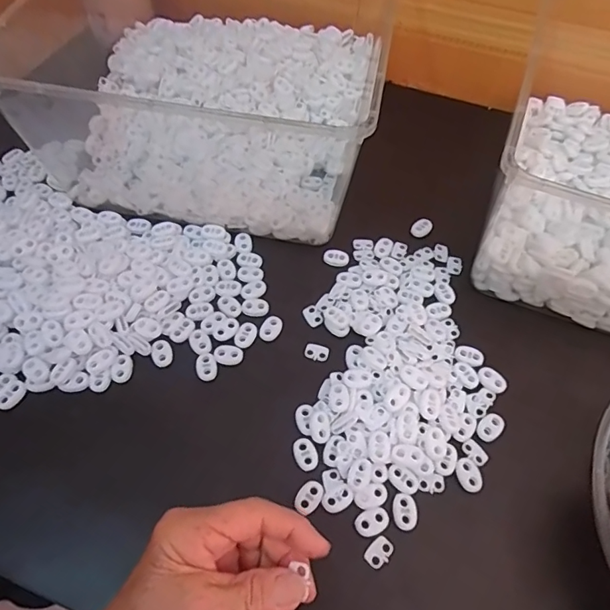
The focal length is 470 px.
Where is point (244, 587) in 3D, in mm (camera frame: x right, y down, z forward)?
(-30, 143, 237)

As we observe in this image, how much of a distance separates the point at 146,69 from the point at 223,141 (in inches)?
4.26

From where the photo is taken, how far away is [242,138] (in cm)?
47.2

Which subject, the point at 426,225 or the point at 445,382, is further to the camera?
the point at 426,225

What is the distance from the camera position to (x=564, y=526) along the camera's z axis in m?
0.305

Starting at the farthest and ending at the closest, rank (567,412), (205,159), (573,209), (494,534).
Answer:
(205,159)
(573,209)
(567,412)
(494,534)

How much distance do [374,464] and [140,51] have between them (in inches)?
18.12

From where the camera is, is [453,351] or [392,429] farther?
[453,351]

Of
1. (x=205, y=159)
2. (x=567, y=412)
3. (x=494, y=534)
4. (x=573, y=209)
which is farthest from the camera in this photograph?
(x=205, y=159)

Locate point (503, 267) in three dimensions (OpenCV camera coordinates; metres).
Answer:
(0.157, -0.030, 0.369)

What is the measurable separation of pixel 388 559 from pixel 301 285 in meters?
0.217

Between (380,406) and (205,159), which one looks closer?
(380,406)

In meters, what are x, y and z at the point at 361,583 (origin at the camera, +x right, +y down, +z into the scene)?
(0.036, 0.175, 0.294)

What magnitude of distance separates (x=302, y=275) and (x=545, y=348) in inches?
8.27

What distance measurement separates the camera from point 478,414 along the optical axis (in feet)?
1.149

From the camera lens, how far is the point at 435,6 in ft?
1.624

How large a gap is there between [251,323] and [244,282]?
0.042 metres

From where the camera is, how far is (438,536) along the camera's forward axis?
305 millimetres

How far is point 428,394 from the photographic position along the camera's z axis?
0.346 metres

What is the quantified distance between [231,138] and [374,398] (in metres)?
0.296

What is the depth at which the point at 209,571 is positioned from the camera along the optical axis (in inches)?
9.25

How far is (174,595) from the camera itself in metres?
0.219

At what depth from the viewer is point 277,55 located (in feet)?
1.585
